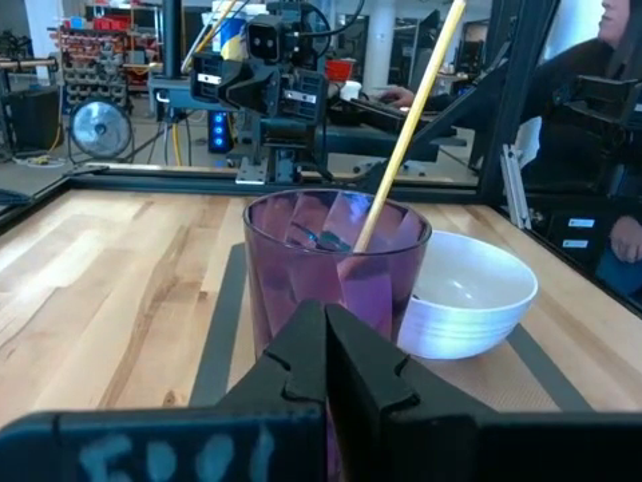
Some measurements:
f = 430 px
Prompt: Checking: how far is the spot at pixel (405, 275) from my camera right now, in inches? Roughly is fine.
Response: 8 inches

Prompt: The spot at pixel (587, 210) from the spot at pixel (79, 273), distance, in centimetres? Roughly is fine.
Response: 89 centimetres

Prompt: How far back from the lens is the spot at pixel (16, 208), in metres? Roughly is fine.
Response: 0.65 metres

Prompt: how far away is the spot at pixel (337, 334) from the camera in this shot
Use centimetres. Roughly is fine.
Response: 9 centimetres

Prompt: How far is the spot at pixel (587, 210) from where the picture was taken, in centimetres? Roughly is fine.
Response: 87 centimetres

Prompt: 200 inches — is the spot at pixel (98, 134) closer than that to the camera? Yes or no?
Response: yes

